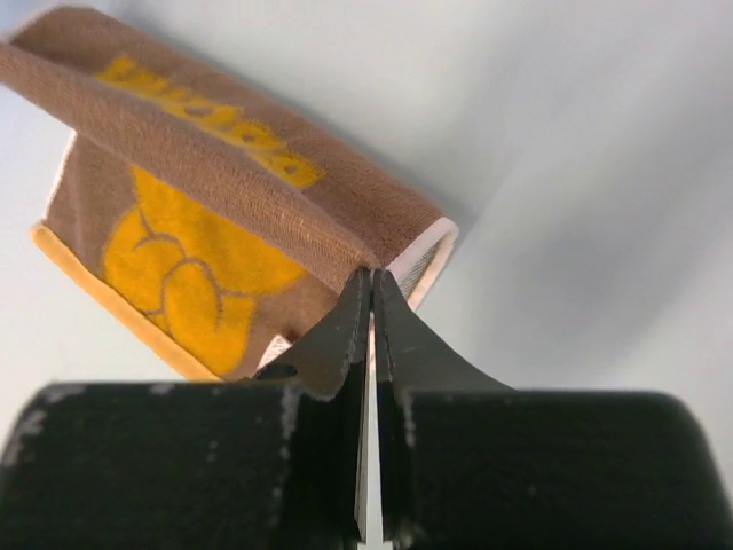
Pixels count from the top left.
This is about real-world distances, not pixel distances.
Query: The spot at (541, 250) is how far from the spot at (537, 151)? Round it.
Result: 5 cm.
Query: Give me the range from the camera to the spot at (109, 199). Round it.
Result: 30 cm.
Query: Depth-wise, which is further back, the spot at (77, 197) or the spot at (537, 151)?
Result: The spot at (77, 197).
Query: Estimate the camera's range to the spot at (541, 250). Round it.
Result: 22 cm.
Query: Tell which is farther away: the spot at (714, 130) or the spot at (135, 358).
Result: The spot at (135, 358).
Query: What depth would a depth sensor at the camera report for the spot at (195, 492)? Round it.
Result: 3 cm.
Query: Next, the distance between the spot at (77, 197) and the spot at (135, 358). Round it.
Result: 12 cm.
